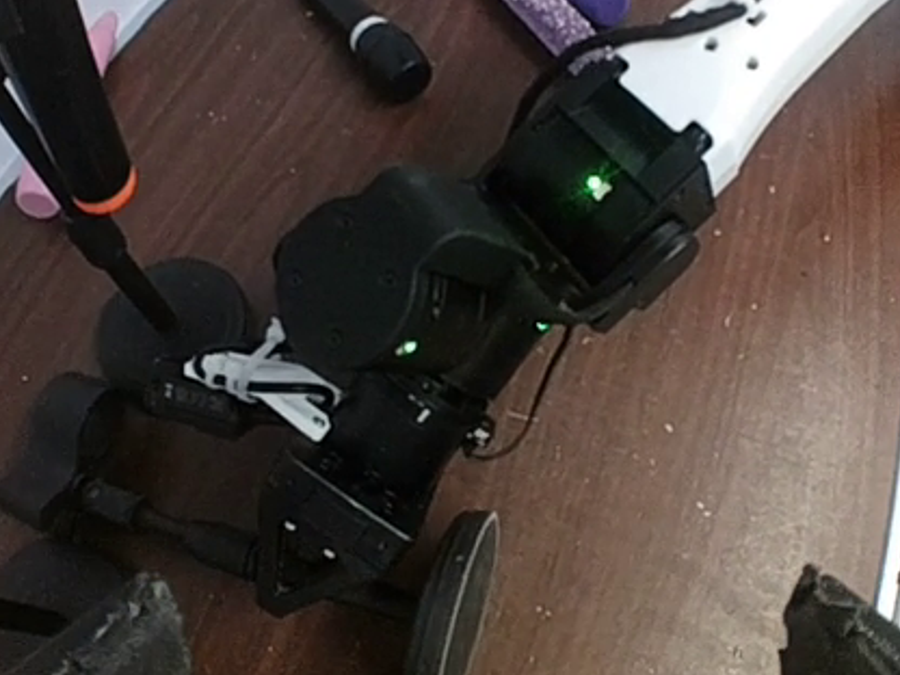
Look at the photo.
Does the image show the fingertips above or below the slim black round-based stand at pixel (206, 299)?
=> below
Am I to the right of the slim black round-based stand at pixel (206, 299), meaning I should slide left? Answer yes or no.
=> yes
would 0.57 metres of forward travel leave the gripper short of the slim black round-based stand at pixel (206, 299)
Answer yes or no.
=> no
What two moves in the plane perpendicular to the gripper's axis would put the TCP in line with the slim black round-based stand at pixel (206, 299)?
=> left by 0.181 metres and down by 0.128 metres
